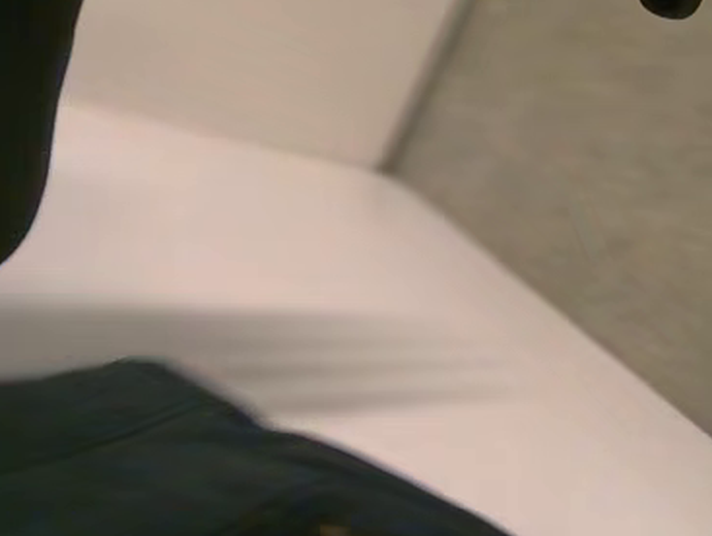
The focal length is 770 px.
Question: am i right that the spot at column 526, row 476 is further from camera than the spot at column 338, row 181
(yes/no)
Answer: No.

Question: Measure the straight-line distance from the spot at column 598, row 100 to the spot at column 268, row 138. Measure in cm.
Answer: It comes to 37.5 cm.

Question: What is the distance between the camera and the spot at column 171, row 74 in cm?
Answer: It's roughly 79.6 cm from the lens.

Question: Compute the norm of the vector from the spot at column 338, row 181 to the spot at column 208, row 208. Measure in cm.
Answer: About 22.4 cm, straight-line.

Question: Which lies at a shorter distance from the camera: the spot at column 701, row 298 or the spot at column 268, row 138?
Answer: I'd say the spot at column 701, row 298.

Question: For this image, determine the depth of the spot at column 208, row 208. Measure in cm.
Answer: Its depth is about 71.6 cm.

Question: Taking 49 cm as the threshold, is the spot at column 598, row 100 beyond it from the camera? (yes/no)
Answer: Yes.

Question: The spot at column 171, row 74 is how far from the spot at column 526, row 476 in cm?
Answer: I get 52.7 cm.

